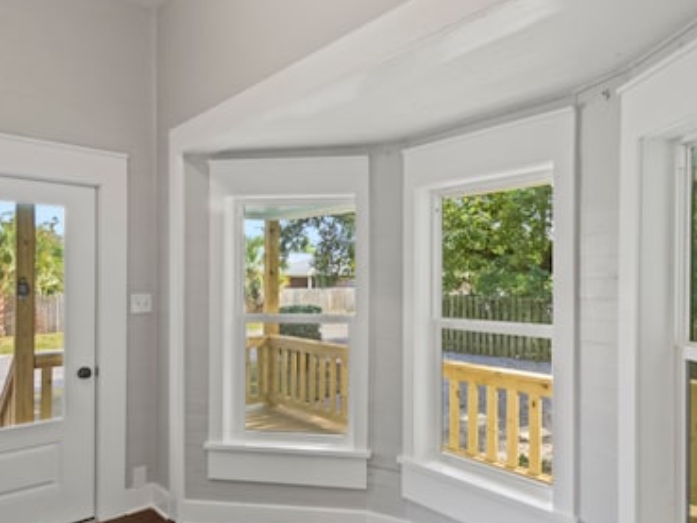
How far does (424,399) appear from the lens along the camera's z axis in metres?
2.66

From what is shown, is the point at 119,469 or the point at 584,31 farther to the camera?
the point at 119,469

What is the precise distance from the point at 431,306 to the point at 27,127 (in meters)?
2.33

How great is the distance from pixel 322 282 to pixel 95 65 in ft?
5.89

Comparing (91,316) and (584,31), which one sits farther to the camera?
(91,316)

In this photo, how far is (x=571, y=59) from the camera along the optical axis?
174 centimetres

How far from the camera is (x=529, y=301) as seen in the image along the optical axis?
2.27 meters

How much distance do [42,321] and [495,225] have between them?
2.46 m

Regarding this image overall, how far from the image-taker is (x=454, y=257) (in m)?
2.63

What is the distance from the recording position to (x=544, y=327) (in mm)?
2182

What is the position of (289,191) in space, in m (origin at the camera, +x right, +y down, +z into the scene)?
(-0.31, -0.37, 2.99)

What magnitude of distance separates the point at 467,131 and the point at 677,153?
971 millimetres

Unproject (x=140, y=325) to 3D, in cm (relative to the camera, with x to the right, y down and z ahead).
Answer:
(-125, 41, 333)

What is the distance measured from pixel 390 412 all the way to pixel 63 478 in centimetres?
189

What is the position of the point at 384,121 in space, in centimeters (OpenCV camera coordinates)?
(18, -63, 246)

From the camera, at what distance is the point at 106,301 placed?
10.5ft

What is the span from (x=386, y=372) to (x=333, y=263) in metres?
0.69

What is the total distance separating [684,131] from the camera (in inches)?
62.6

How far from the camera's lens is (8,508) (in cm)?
287

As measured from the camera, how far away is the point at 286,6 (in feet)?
7.68

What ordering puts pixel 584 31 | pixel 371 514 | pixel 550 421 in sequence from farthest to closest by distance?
pixel 371 514
pixel 550 421
pixel 584 31

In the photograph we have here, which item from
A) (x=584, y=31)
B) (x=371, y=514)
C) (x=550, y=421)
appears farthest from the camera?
(x=371, y=514)

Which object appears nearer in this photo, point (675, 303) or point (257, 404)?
point (675, 303)
